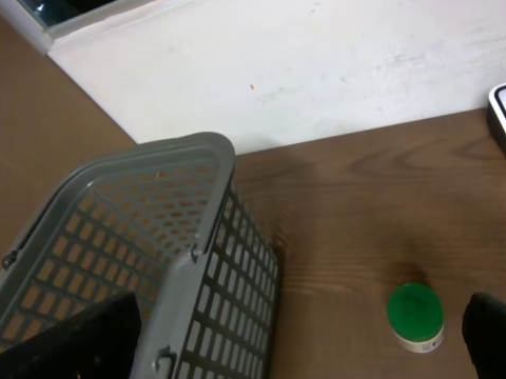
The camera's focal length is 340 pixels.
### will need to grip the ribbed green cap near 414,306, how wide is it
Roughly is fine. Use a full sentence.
The physical width of the ribbed green cap near 414,306 comes out to 6 cm.

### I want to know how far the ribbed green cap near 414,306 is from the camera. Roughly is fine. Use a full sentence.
Measured from the camera, the ribbed green cap near 414,306 is 41 cm away.

